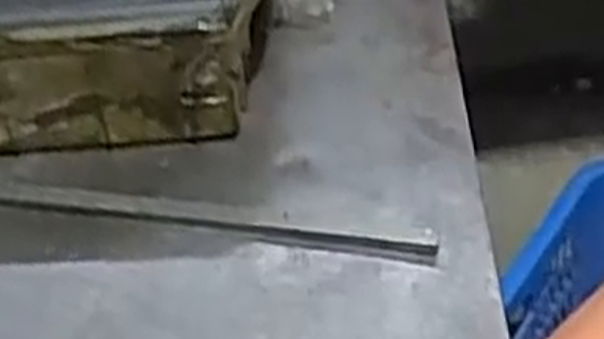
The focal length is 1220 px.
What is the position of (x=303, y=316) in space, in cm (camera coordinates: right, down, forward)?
(0.1, 6.3, 52.5)

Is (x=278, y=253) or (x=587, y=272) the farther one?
(x=587, y=272)

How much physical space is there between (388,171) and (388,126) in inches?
1.32

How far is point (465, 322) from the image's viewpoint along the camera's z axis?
51.6 cm

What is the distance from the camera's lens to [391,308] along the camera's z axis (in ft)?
1.725

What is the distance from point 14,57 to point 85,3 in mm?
82

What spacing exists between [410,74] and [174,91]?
0.127m

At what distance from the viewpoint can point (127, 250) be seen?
559 millimetres

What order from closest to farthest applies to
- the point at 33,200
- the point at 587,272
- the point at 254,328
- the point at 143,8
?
the point at 254,328, the point at 33,200, the point at 143,8, the point at 587,272

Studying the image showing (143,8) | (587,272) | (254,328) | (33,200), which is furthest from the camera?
(587,272)

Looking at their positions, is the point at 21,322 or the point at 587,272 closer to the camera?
the point at 21,322

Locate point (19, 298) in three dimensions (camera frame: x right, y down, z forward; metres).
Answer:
(-0.124, 0.057, 0.541)

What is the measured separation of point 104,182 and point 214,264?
0.244 feet

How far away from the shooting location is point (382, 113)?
0.613 metres

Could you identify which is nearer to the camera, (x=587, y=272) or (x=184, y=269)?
(x=184, y=269)

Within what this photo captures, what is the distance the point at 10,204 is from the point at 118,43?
0.310ft

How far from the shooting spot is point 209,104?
0.587 metres

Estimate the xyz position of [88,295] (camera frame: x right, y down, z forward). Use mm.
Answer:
(-94, 55, 543)

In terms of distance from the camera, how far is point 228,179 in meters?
0.575

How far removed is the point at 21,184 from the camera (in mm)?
588

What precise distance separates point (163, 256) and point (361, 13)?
0.622ft

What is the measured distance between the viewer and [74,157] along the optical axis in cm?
59.8

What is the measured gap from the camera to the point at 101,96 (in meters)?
0.583
